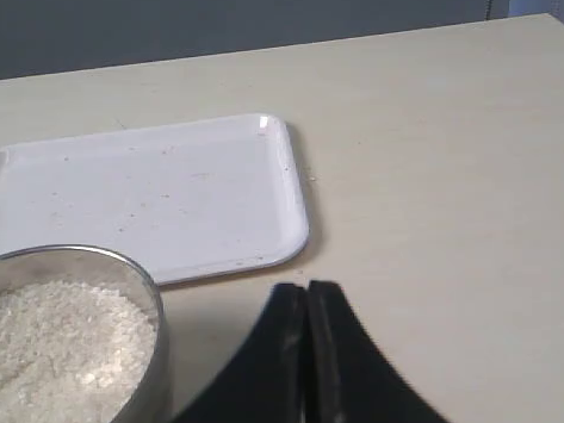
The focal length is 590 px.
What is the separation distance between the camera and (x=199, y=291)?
381mm

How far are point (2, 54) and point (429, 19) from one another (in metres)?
0.625

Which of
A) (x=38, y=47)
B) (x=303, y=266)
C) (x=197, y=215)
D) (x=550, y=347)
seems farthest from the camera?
(x=38, y=47)

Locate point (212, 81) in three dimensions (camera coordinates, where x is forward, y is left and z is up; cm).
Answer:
(62.1, 7.4, 13.8)

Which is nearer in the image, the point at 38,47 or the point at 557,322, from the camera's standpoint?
the point at 557,322

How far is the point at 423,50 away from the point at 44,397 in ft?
1.684

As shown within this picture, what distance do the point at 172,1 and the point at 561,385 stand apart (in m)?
0.699

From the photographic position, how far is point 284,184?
45.7 centimetres

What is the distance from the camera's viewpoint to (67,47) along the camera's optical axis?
2.719 feet

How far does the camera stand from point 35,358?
0.985ft

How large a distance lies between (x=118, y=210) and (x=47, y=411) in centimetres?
20.0

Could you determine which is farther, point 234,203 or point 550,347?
point 234,203

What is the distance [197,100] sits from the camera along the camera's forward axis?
0.590 m

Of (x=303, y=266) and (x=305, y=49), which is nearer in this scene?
(x=303, y=266)

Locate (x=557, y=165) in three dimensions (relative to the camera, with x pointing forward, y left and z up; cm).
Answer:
(45.0, -21.5, 3.6)

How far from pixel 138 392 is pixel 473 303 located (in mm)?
201

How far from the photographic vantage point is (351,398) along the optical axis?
3.05 inches

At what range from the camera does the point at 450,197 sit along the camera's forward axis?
1.421 feet

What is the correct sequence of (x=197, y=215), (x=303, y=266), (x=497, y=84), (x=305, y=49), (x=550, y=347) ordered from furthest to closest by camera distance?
(x=305, y=49), (x=497, y=84), (x=197, y=215), (x=303, y=266), (x=550, y=347)

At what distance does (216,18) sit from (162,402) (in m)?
0.667

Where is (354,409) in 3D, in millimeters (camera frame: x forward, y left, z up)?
(75, -9, -24)

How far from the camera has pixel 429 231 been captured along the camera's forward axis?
40.6 cm

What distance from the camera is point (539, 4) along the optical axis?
0.895 meters
